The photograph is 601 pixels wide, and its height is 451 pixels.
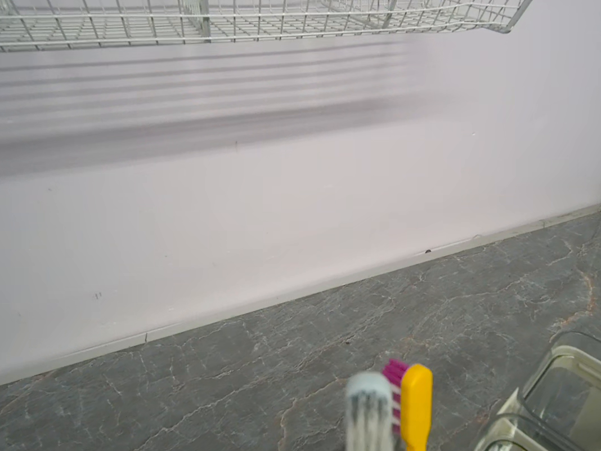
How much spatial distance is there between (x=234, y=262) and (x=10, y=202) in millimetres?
193

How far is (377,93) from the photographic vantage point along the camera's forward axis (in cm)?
41.6

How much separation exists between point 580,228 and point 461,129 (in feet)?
0.814

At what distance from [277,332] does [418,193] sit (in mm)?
242

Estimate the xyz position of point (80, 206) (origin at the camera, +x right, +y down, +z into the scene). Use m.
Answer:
(-0.192, -0.013, 0.376)

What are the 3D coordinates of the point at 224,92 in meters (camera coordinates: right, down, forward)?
(-0.066, -0.112, 0.375)

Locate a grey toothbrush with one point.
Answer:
[371,450]

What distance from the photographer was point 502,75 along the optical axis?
448 millimetres

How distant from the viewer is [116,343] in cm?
42.0

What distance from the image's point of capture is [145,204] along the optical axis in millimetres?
390

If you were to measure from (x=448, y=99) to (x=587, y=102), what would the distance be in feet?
0.807

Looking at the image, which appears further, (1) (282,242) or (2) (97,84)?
(1) (282,242)

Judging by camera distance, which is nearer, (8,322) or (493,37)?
(8,322)

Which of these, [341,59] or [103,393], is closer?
[103,393]

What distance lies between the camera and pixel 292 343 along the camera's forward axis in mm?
379

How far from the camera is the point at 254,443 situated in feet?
0.966

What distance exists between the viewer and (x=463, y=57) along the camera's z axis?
1.401ft

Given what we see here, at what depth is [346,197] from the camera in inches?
17.75
